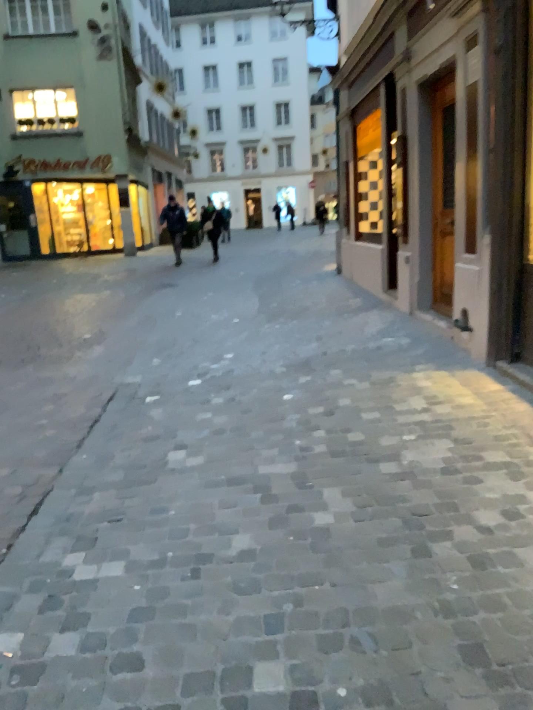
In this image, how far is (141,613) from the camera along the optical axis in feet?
6.46

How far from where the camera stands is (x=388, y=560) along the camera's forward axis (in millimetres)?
2131

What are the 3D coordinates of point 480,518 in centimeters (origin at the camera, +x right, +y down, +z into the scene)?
(85, 68, 234)

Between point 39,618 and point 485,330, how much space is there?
3.53m

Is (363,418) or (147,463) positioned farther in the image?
(363,418)

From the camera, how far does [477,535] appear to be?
2230 millimetres

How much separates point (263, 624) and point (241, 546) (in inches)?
17.9

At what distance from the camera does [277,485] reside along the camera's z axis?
9.09 feet

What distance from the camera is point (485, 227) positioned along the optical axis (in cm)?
428

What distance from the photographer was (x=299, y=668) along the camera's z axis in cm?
167

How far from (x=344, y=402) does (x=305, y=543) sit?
161 centimetres

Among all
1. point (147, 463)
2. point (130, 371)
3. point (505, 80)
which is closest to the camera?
point (147, 463)

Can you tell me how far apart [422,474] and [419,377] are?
1.50 meters

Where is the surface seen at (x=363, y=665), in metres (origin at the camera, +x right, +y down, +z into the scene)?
(0.28, 0.89, 1.66)

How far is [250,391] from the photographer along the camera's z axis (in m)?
4.19

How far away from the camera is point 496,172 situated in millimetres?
4125

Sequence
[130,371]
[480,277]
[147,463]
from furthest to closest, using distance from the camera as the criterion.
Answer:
[130,371]
[480,277]
[147,463]

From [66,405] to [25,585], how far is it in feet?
6.73

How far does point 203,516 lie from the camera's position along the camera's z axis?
256 centimetres

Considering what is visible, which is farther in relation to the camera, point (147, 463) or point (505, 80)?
point (505, 80)

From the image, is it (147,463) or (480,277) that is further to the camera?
(480,277)

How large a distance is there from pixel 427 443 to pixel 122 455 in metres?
1.64

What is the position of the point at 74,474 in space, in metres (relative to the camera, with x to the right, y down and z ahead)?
(-0.99, 0.66, 3.08)
